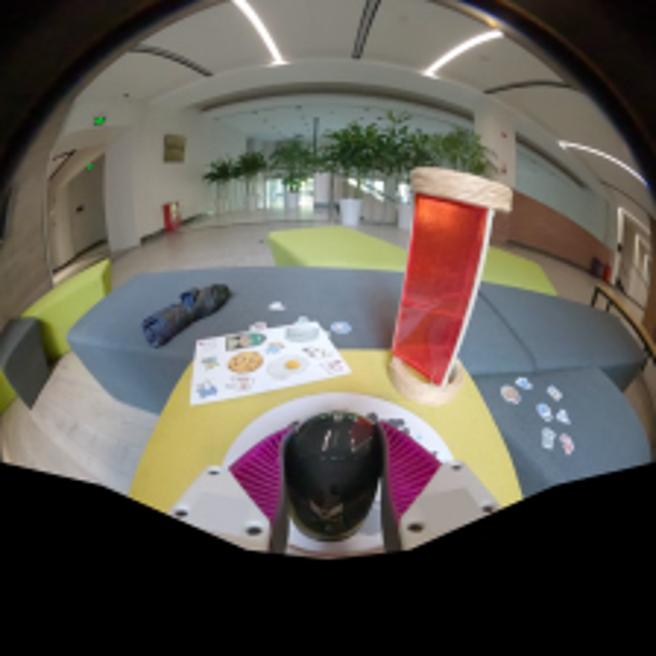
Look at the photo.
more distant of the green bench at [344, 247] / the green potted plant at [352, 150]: the green potted plant
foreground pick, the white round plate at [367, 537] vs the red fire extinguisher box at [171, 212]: the white round plate
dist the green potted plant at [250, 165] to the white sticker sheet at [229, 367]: 632.4 cm
